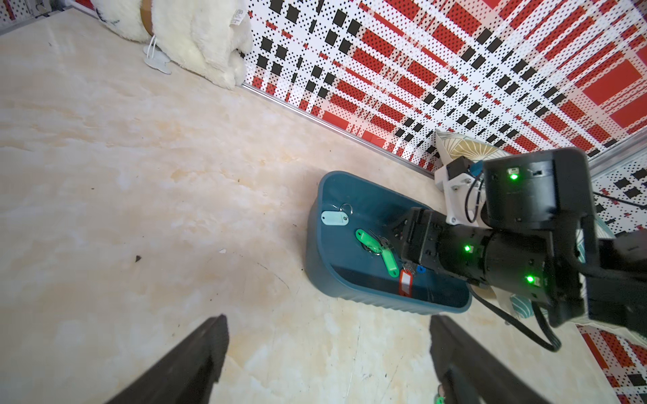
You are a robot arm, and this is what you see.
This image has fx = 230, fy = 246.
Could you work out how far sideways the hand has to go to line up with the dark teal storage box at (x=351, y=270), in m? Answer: Maybe 0.036 metres right.
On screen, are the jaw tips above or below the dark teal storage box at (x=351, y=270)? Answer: In the image, the jaw tips are below the dark teal storage box at (x=351, y=270).
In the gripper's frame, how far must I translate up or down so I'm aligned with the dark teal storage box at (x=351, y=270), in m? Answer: Go 0.144 metres down.
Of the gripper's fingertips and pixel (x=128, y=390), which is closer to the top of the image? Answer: The gripper's fingertips are closer to the top edge than pixel (x=128, y=390).
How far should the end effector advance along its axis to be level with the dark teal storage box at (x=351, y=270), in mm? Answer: Something like 186 millimetres.
